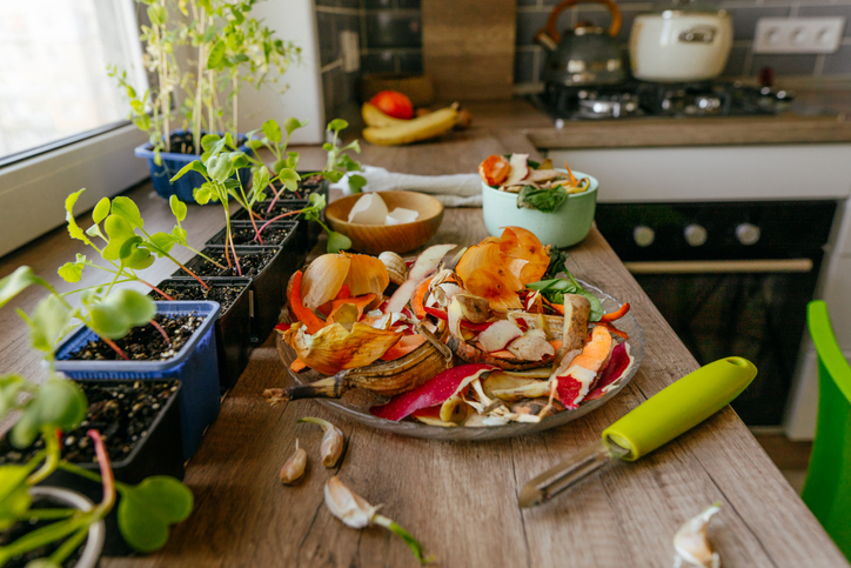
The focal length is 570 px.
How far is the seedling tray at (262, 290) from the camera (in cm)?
61.1
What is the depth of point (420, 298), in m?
0.571
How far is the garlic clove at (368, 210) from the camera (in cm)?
80.8
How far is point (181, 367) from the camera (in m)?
0.433
